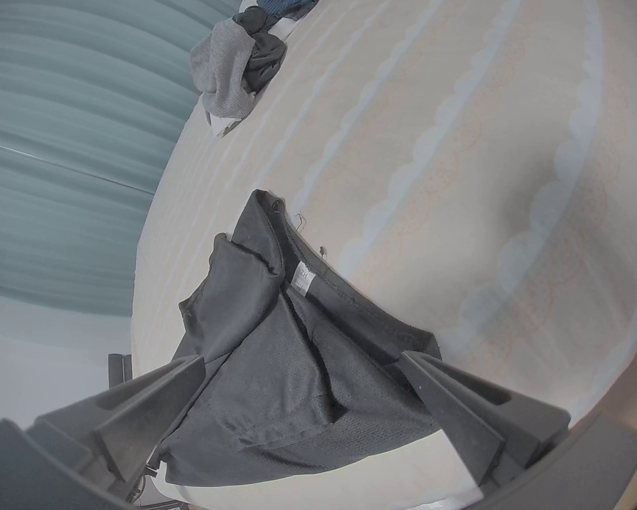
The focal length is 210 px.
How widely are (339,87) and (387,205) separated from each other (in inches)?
5.70

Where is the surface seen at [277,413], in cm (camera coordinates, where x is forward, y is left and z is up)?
(13.7, 2.8, -11.9)

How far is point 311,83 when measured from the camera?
211mm

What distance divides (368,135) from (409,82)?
0.182 ft

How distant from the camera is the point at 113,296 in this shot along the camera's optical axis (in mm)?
1679

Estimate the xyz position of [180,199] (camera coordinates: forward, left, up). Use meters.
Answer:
(0.506, 0.375, 0.151)

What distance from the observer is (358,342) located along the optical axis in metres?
0.121

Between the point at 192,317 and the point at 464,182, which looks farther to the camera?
the point at 192,317

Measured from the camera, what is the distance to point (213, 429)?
0.192 m

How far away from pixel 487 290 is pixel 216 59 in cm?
42.6

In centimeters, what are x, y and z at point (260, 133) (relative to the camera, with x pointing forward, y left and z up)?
(26.3, 7.7, 16.7)

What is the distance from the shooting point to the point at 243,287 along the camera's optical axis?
0.648 feet

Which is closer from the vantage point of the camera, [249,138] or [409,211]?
[409,211]

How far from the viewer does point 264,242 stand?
0.185 metres

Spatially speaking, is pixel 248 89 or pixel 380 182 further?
pixel 248 89

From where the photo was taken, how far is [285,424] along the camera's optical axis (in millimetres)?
129

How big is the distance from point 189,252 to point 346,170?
1.086 feet

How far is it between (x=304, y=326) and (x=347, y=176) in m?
0.114

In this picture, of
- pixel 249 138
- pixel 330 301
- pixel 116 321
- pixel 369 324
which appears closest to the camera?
pixel 369 324

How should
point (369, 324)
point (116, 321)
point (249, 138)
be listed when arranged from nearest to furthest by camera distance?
1. point (369, 324)
2. point (249, 138)
3. point (116, 321)

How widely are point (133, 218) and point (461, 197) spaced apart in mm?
1973

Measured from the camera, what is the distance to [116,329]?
1726 millimetres

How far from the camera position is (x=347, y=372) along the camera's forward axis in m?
0.117
